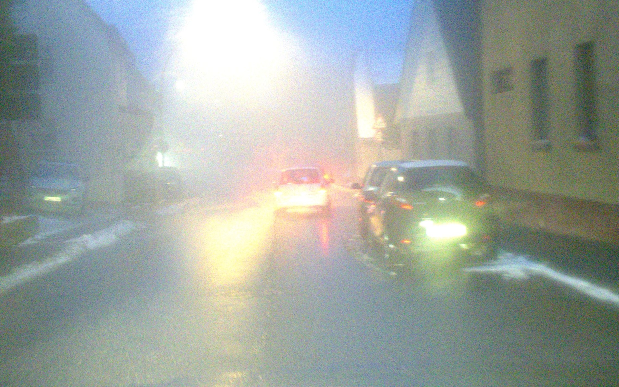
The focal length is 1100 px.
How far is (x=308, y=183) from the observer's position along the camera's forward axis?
103ft

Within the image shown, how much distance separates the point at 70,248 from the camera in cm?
2071

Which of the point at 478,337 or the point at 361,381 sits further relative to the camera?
the point at 478,337

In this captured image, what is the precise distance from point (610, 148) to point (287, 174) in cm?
1597

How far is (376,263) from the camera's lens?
54.1 feet

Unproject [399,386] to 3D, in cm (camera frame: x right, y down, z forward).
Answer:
(64, 136, 770)

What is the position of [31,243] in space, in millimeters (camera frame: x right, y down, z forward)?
(-5719, 1117, 22865)

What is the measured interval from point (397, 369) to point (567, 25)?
11.4 metres

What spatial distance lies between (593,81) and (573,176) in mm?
1744

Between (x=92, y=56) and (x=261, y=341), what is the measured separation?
110 feet

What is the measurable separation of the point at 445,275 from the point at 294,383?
807cm

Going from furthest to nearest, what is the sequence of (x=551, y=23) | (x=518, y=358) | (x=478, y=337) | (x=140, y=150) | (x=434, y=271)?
(x=140, y=150)
(x=551, y=23)
(x=434, y=271)
(x=478, y=337)
(x=518, y=358)

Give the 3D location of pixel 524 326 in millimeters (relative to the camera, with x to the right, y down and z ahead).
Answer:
(1989, 1246, 10150)

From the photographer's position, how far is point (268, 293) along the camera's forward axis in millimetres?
13309

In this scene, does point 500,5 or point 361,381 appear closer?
point 361,381

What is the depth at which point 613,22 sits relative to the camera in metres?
15.8

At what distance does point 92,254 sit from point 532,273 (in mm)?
9138

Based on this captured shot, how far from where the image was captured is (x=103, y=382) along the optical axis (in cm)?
811

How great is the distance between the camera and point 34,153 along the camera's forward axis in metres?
41.7

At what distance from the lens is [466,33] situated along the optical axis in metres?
31.0

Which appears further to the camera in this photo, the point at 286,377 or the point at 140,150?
the point at 140,150

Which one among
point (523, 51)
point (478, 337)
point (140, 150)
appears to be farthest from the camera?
point (140, 150)

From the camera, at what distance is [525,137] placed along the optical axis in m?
21.4
